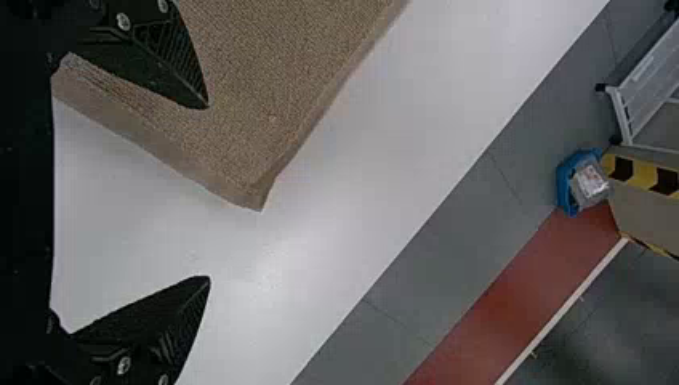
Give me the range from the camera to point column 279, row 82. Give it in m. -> 0.224 meters
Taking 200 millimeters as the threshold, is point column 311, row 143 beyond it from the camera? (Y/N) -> Y
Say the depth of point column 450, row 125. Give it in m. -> 0.311 meters
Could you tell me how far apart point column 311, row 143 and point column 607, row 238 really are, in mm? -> 2713 millimeters
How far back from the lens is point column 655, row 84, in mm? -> 1714 millimeters
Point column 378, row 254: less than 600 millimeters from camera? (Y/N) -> Y
